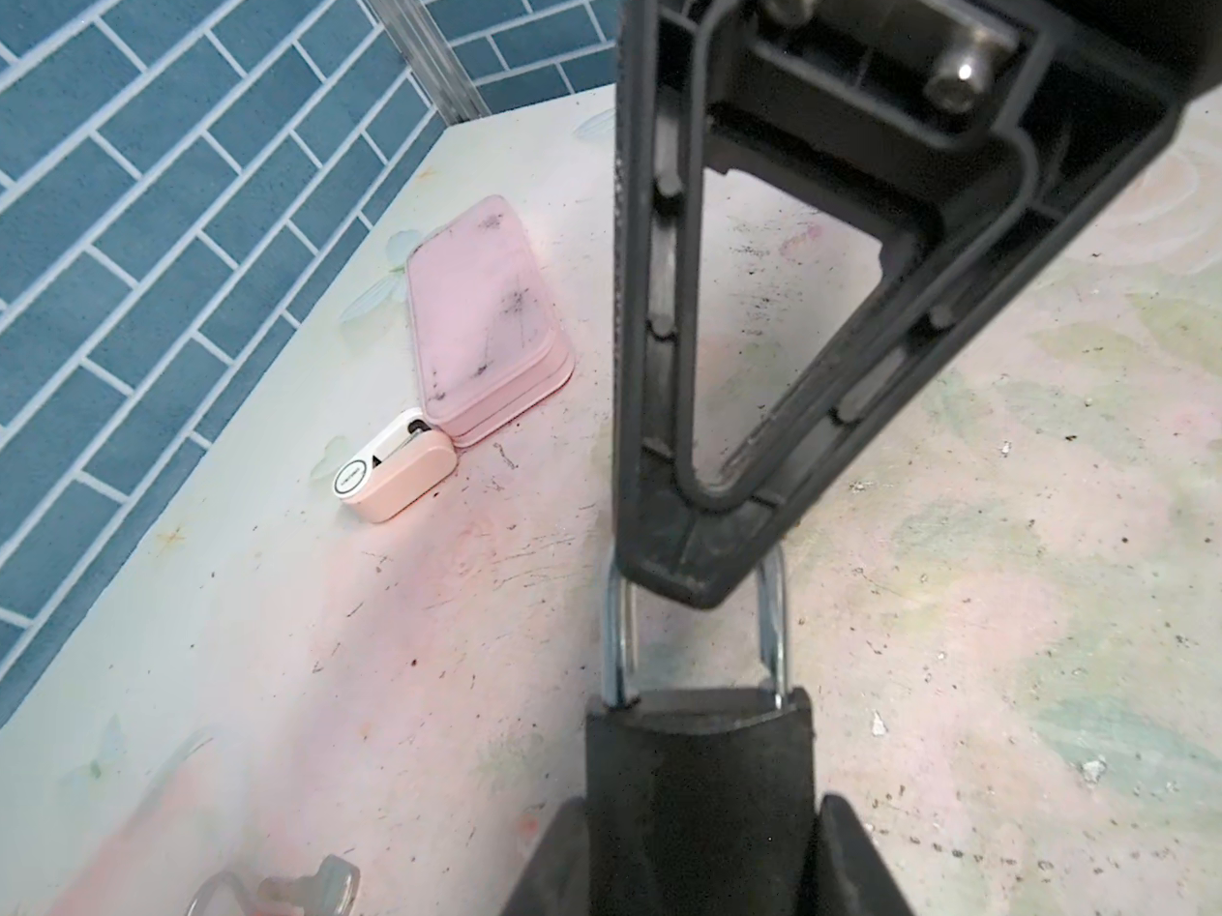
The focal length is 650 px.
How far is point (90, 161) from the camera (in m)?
0.46
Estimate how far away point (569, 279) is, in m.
0.45
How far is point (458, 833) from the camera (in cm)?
25.9
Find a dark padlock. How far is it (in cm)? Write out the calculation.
Location: (701, 760)
Edges: (586, 752), (812, 745)
Apparent size = √((812 − 586)² + (752 − 745)²) = 226 px
Actual size ≈ 3.1 cm
Distance from the camera = focal length × actual size ÷ apparent size = 650 × 3.1 ÷ 226 = 8.9 cm
